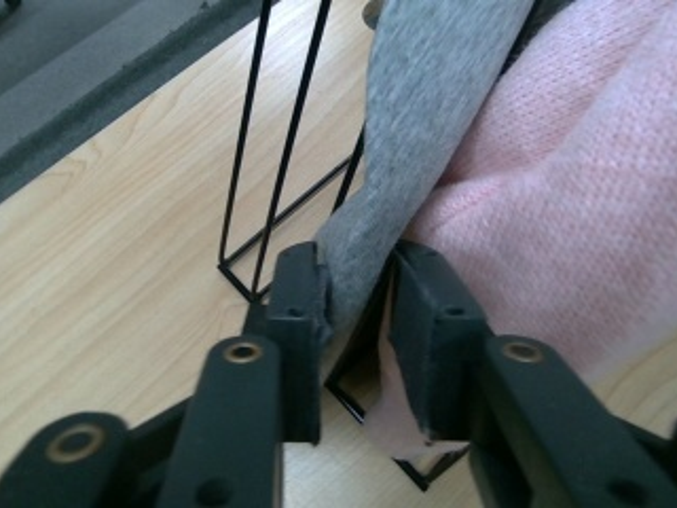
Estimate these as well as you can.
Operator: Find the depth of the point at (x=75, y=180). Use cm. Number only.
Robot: 30.4
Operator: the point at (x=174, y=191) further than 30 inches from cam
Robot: No
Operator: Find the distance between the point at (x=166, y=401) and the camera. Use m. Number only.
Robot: 0.236
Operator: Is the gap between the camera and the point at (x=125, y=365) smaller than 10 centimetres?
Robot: No
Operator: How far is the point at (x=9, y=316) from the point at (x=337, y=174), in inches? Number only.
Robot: 8.5
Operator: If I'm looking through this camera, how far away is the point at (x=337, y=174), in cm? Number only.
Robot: 29.3
